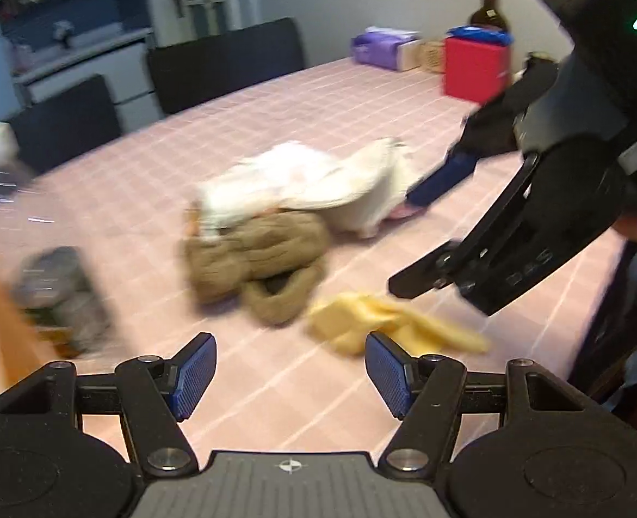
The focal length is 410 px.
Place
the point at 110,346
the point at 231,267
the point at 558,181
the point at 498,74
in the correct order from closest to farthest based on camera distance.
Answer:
the point at 558,181, the point at 110,346, the point at 231,267, the point at 498,74

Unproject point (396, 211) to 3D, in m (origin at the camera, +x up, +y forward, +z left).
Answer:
(0.049, 0.417, -0.082)

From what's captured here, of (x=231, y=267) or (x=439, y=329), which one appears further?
(x=231, y=267)

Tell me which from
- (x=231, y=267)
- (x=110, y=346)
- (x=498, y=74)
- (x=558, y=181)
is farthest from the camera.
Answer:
(x=498, y=74)

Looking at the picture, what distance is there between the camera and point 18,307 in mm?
195

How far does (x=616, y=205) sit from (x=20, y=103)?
2029 mm

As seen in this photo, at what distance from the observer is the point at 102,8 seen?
1.832 meters

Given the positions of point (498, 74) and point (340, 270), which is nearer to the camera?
point (340, 270)

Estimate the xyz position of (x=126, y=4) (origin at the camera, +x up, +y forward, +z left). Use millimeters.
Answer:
(1435, 1792, 1068)

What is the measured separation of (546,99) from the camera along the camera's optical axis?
0.516ft

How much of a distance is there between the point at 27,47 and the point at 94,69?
55.0 cm

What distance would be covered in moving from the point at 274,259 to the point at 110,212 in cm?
29.4

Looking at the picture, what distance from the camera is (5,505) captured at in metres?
0.038

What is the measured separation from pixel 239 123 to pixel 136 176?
0.702 ft

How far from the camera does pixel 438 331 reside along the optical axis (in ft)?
0.958

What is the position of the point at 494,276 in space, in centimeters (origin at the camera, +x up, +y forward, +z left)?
(-0.7, 14.6, -6.8)

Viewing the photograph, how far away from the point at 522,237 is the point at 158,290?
33.3 cm

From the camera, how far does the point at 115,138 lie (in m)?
0.710

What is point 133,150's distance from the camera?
2.091 feet

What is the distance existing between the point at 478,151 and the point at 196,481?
0.694 ft

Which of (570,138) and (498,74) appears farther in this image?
(498,74)

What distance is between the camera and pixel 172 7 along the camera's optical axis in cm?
166.4

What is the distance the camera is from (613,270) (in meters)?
0.349
